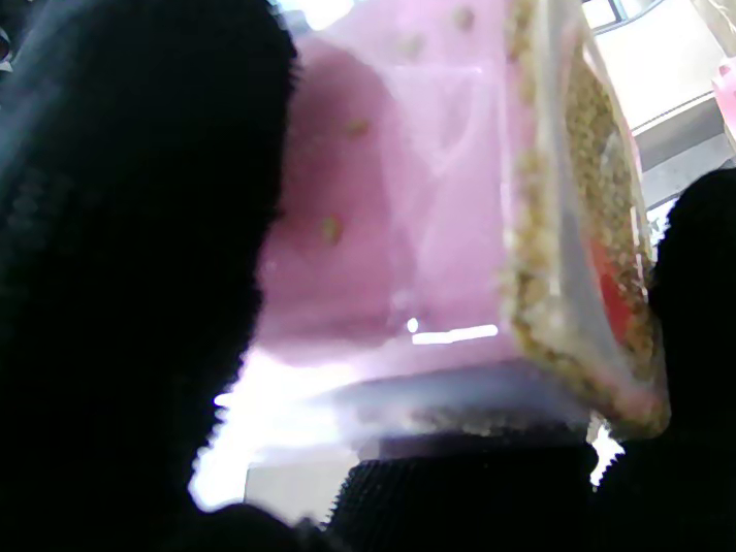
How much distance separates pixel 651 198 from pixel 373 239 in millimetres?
766

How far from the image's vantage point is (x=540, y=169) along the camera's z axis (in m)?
0.066

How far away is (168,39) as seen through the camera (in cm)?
6.6

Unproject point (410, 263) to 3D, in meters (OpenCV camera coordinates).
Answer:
(0.006, -0.002, 0.073)

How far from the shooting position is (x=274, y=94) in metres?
0.075

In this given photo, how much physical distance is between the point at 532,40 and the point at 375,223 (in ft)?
0.102

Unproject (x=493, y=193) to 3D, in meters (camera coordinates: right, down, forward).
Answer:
(0.015, -0.010, 0.067)

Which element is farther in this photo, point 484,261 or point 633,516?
point 633,516

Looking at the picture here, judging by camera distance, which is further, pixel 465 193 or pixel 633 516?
pixel 633 516

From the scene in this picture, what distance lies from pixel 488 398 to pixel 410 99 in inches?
1.64

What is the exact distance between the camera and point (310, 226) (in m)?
0.081

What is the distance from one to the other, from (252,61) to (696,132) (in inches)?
32.42

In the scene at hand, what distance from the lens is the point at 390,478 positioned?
9.2cm

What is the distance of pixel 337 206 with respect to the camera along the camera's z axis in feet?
0.263

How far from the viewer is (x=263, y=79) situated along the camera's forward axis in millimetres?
74

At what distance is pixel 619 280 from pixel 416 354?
0.034 m

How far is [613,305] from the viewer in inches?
2.97

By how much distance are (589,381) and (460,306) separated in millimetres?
19

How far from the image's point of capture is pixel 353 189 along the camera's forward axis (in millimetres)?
79

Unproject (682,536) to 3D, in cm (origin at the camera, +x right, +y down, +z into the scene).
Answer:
(5.5, 4.6, 8.8)

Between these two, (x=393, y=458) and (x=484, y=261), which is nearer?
(x=484, y=261)
